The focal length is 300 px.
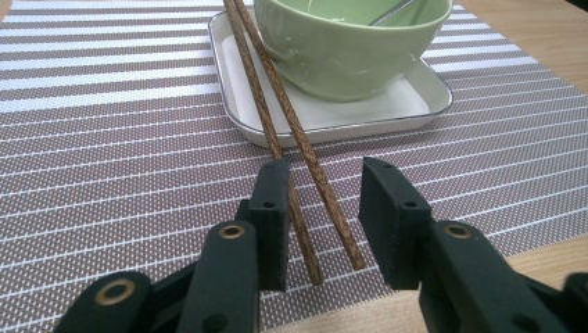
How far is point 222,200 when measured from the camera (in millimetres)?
153

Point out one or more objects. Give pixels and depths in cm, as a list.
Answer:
- striped placemat [104, 139]: 17.1 cm
- white tray [388, 110]: 20.8 cm

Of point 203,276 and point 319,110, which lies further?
point 319,110

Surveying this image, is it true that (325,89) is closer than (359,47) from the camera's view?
No

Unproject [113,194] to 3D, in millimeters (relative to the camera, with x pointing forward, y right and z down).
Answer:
(149, -91, 14)

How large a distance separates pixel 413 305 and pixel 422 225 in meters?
0.07

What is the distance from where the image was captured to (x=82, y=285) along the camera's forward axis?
12.2 cm

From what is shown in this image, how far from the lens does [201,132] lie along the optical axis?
7.15 inches

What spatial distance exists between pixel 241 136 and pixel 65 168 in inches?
3.70

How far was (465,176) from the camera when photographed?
180 millimetres

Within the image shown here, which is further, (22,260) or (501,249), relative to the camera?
(501,249)

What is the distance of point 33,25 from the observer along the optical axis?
9.36 inches

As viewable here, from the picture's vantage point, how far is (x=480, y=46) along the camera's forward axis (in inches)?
11.39

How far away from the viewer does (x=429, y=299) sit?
0.07 meters

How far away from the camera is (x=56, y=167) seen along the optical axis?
0.513 ft

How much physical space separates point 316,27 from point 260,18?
0.149 ft

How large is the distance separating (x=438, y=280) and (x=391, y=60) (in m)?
0.13

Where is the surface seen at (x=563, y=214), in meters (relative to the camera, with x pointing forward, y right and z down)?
(0.170, 0.153, 0.027)
